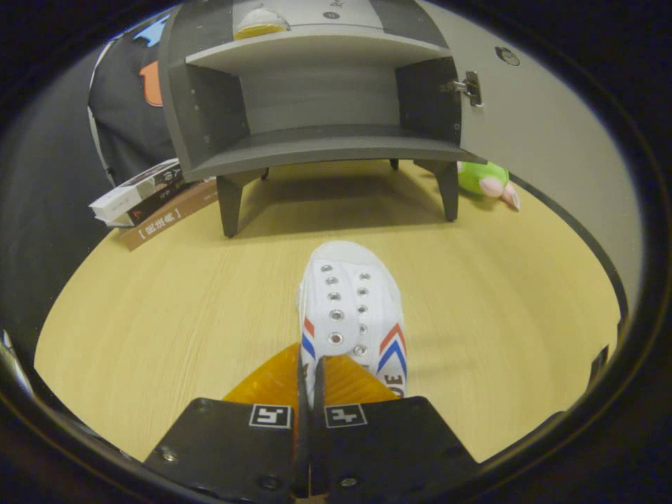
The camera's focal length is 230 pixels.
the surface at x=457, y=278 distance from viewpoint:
24.0cm
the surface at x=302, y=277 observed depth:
25.0cm
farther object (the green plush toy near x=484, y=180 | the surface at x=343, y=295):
The green plush toy near x=484, y=180
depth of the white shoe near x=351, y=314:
14.9cm
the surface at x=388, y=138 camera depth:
28.1cm
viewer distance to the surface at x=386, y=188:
45.6cm
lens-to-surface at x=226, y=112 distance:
28.7cm
